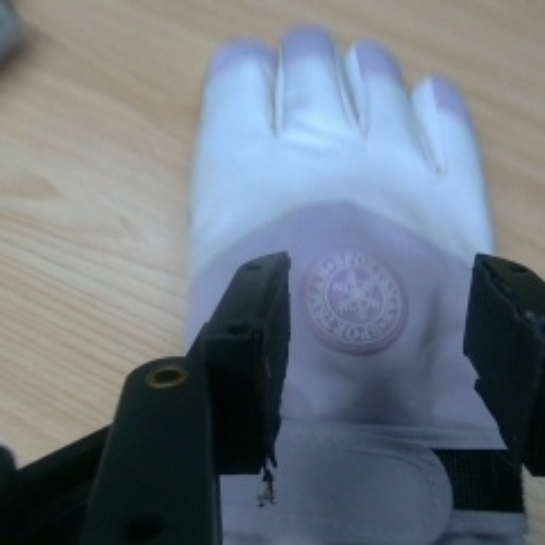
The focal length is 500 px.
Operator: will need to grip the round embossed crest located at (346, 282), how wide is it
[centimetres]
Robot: Around 3 cm.
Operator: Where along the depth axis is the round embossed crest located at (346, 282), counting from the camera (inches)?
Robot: Around 6 in.
